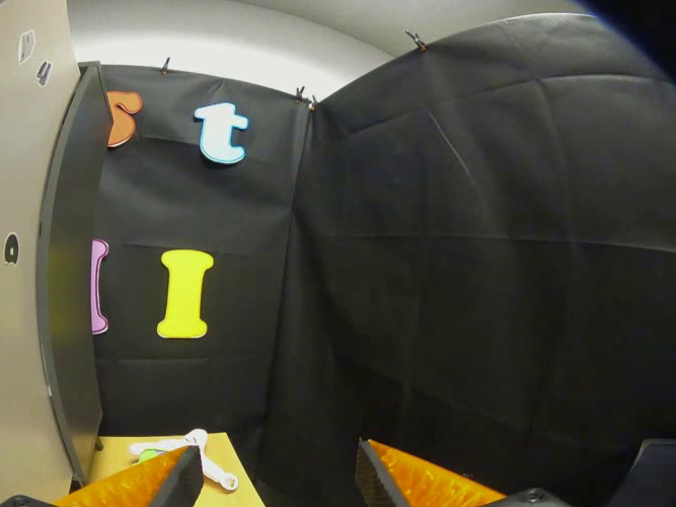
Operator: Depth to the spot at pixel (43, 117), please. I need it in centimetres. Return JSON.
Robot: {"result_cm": 26.5}
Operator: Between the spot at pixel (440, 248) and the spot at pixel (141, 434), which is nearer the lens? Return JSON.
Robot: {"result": "spot at pixel (440, 248)"}
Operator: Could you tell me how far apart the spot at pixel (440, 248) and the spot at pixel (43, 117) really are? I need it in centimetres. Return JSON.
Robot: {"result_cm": 74.6}
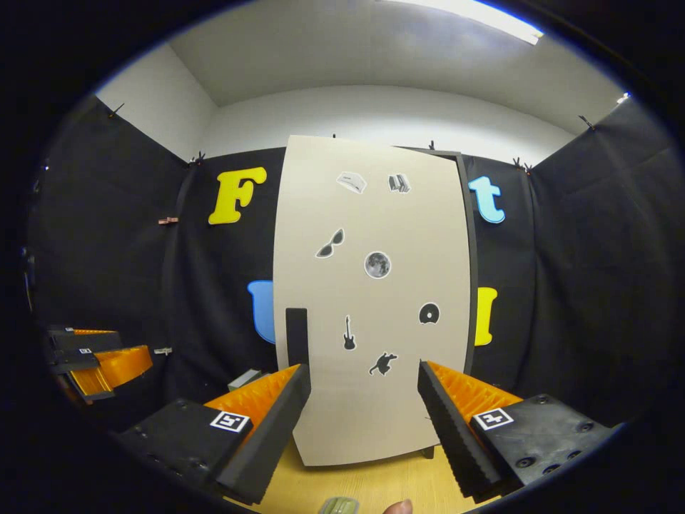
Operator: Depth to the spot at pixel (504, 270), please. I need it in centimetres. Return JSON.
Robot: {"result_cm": 92.2}
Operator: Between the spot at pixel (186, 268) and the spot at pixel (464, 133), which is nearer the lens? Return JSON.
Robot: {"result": "spot at pixel (186, 268)"}
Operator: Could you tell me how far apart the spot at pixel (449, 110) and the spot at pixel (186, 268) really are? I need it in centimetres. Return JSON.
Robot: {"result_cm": 185.6}
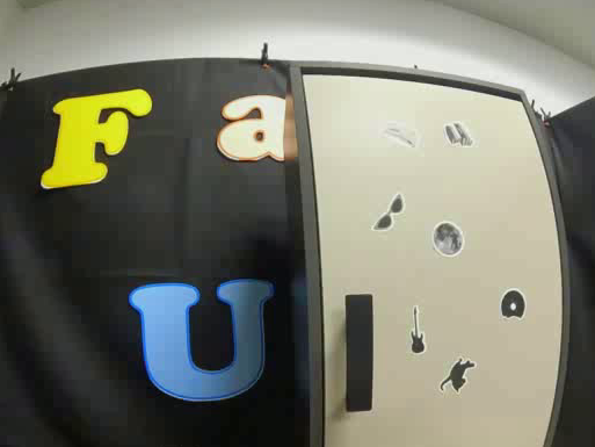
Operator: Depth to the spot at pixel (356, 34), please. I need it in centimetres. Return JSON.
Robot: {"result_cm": 114.1}
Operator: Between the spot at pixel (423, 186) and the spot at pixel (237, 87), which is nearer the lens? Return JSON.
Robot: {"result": "spot at pixel (423, 186)"}
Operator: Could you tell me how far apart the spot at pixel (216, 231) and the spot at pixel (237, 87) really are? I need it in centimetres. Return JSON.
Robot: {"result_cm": 49.2}
